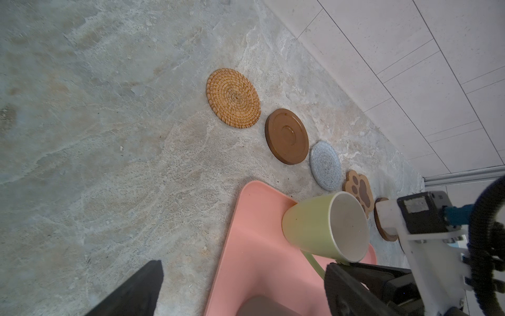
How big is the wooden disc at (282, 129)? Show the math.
Real size ~ 10.7 cm
Endpoints: (274, 111), (299, 162)
Apparent size = sqrt((299 - 274)**2 + (162 - 111)**2) = 57 px
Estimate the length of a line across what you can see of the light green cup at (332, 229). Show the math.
Real size ~ 11.2 cm
Endpoints: (298, 246), (364, 214)
Apparent size = sqrt((364 - 298)**2 + (246 - 214)**2) = 73 px
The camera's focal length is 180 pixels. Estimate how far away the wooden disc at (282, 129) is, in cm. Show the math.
Distance from the camera = focal length * real size / apparent size = 180 * 10.7 / 57 = 33.8 cm
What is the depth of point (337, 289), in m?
0.079
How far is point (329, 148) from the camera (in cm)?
42.5
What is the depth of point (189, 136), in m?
0.260
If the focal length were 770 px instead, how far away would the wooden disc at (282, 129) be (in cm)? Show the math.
Distance from the camera = focal length * real size / apparent size = 770 * 10.7 / 57 = 144.5 cm
